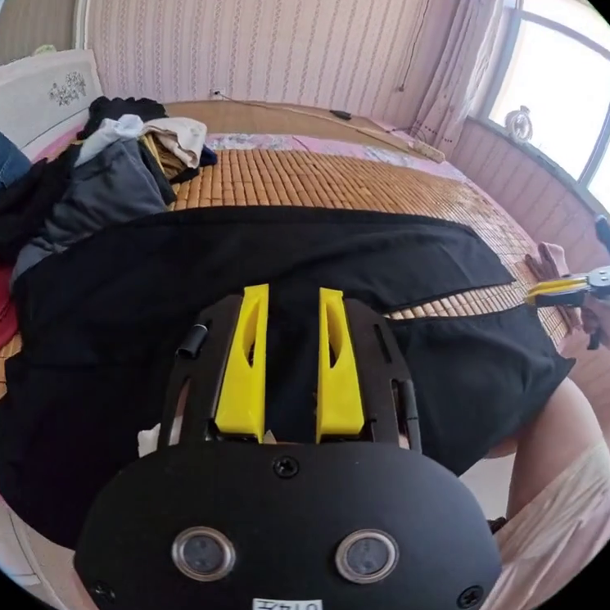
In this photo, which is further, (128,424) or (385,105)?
(385,105)

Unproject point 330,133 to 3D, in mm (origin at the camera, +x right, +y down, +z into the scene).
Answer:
(138, -859, 950)

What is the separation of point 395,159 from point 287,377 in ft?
3.640

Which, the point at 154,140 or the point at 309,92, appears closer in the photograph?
the point at 154,140

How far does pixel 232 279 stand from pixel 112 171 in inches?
12.70

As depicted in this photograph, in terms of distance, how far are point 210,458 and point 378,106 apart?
236.1 cm

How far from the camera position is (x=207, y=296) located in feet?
0.944

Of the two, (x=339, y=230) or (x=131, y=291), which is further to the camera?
(x=339, y=230)

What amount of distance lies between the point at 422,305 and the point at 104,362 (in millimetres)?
490

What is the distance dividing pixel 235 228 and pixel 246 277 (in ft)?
0.373

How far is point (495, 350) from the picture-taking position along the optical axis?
0.352m

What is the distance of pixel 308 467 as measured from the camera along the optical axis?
0.049 metres

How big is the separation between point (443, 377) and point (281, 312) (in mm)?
264

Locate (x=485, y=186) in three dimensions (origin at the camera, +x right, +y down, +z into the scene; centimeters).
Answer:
(149.4, -92.8, 137.7)

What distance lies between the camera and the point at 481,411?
0.287m

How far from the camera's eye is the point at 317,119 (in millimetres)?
1102

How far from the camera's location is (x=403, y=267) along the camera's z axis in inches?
16.76

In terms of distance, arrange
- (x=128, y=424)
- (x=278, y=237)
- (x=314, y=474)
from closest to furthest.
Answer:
(x=314, y=474), (x=128, y=424), (x=278, y=237)

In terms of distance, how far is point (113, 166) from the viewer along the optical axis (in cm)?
28.1

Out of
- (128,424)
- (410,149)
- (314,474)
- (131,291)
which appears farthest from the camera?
(410,149)

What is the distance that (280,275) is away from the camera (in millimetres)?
340

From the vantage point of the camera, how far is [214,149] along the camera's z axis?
61.9 cm

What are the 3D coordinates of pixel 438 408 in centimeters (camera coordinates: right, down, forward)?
(19.0, 14.9, 28.0)
